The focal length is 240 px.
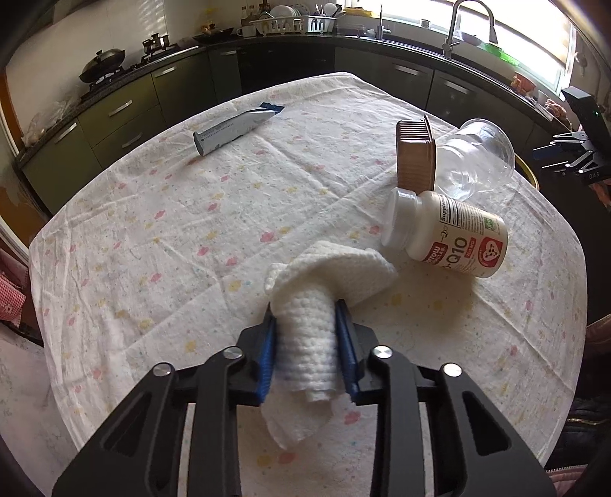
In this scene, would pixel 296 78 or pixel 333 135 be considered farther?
pixel 296 78

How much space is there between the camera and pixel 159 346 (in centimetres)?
11.7

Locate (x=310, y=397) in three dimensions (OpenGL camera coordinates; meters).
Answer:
(0.003, -0.059, -0.082)

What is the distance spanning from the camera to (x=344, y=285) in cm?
11.3

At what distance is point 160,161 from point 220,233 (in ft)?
0.474

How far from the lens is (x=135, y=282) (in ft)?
0.462

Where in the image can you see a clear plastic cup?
[477,160]

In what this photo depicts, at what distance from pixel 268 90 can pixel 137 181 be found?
0.227 meters

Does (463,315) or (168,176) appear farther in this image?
(168,176)

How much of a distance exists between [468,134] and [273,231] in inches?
7.79

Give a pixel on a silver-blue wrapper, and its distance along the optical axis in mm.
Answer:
(232, 129), 232 mm

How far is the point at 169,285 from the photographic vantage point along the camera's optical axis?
5.54 inches

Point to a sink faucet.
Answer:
(450,29)

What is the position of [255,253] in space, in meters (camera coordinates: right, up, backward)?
(-0.032, -0.001, -0.155)

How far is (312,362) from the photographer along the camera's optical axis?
8.7cm

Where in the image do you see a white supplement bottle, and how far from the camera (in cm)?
(447, 233), 11.5 cm

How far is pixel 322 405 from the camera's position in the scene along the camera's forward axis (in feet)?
0.331

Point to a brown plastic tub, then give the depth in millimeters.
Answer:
[416,154], 137 millimeters

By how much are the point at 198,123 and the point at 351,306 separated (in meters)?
0.271

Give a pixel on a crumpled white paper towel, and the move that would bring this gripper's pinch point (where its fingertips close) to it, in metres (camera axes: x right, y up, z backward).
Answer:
(305,336), offset (0.001, 0.000, 0.039)

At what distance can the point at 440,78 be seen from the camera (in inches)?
20.93

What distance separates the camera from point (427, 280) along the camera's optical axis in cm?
14.2
